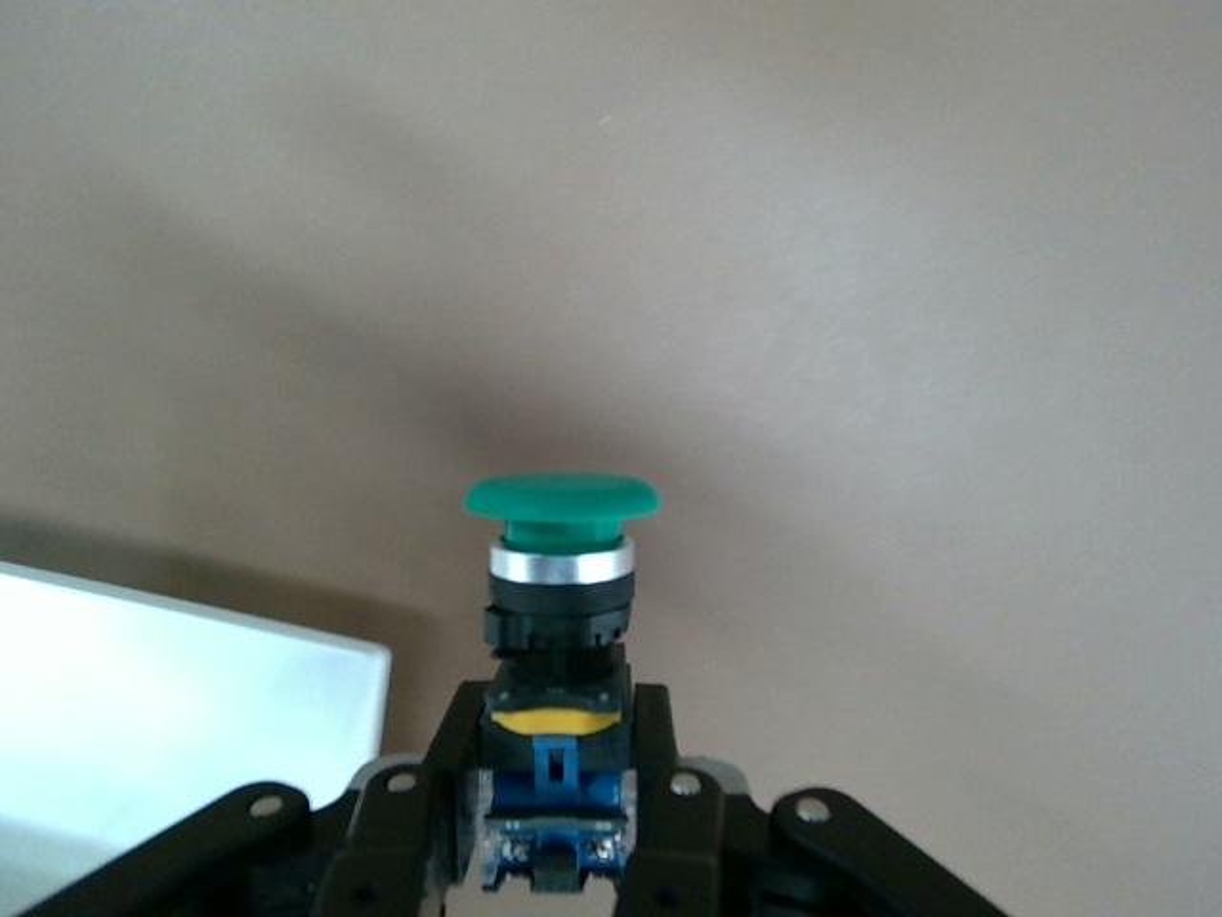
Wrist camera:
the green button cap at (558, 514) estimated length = 34 millimetres
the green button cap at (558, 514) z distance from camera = 135 millimetres
